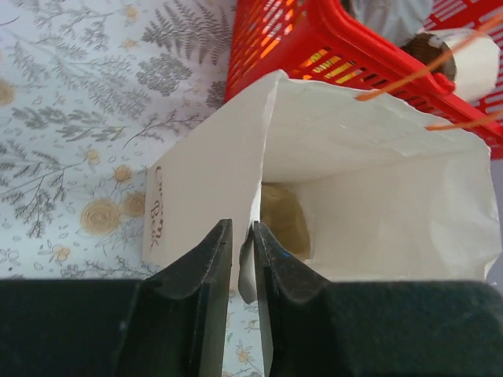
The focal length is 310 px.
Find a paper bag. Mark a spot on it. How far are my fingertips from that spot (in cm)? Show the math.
Where the fingertips would meet: pixel (242, 228), depth ~ 14.9 cm
Paper bag: pixel (369, 197), depth ~ 33.4 cm
Forward = object depth - fingertip depth = 33.4 - 14.9 = 18.5 cm
Right of the fingertips ~ 13.7 cm
Down from the fingertips ~ -1.1 cm
Total distance = sqrt(forward**2 + right**2 + down**2) = sqrt(18.5**2 + 13.7**2 + (-1.1)**2) = 23.0 cm
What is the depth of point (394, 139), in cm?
24.8
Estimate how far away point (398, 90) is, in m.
0.297
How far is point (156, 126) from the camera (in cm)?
38.5
